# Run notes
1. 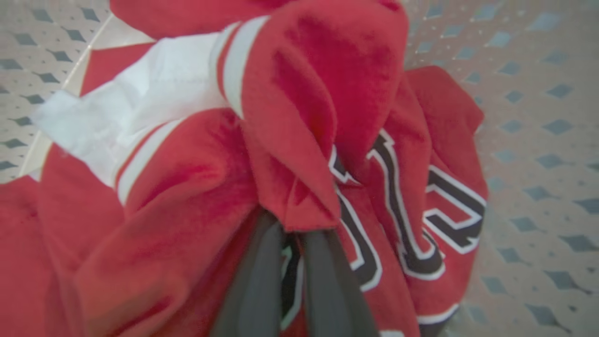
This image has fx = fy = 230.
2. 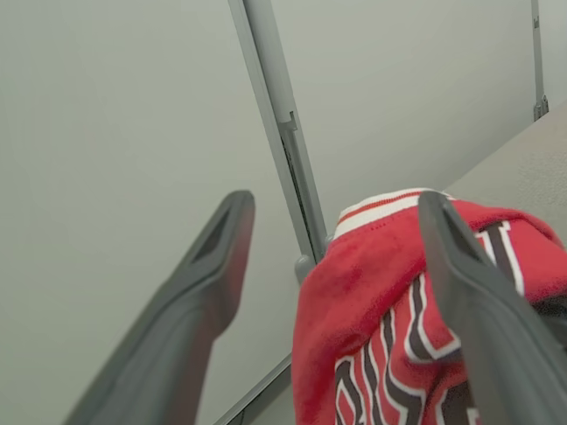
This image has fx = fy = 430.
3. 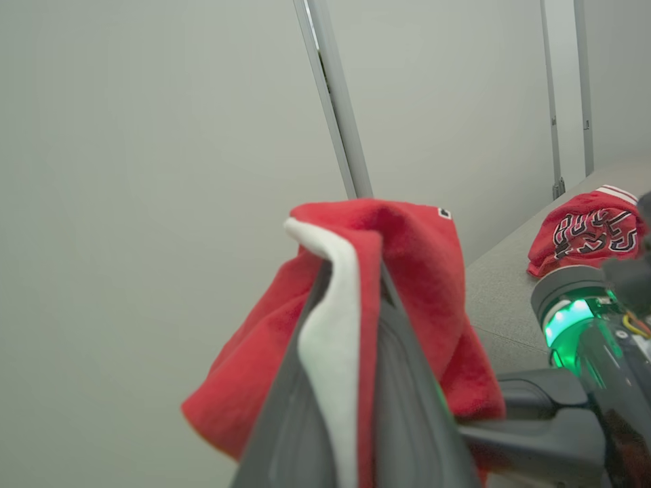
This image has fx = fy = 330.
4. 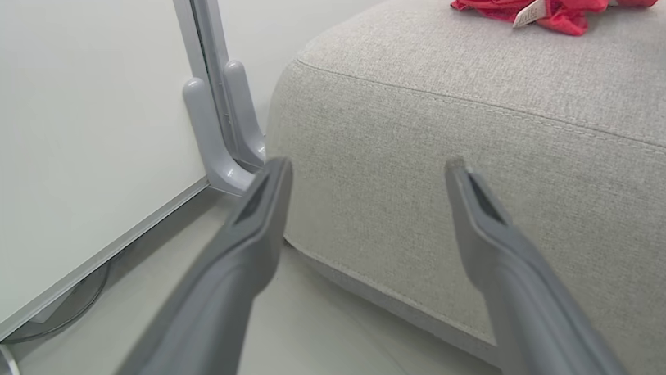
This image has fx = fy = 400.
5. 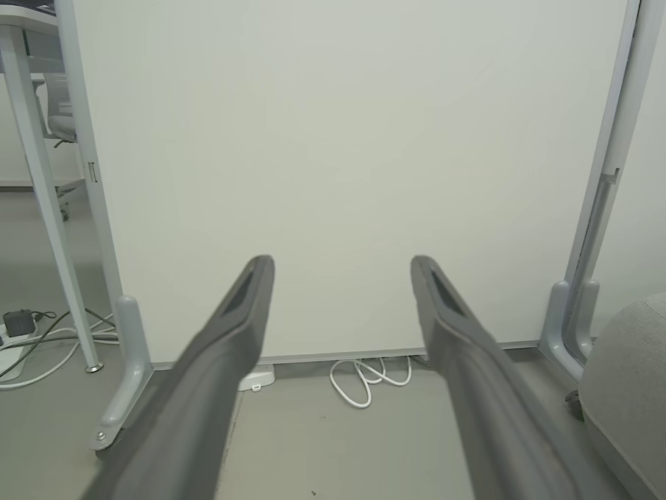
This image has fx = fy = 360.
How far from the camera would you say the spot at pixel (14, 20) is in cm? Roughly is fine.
61
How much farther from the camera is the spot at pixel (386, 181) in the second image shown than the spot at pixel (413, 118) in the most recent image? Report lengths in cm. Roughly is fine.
29
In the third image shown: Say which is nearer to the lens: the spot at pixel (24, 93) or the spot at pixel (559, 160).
spot at pixel (24, 93)
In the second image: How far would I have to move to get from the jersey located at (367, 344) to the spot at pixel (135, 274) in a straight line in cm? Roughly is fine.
54
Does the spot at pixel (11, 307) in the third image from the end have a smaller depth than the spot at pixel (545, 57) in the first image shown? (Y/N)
N.
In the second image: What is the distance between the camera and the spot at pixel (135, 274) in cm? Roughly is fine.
64
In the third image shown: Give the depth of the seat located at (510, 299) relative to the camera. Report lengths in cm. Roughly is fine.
51
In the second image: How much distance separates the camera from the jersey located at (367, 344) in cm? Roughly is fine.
15
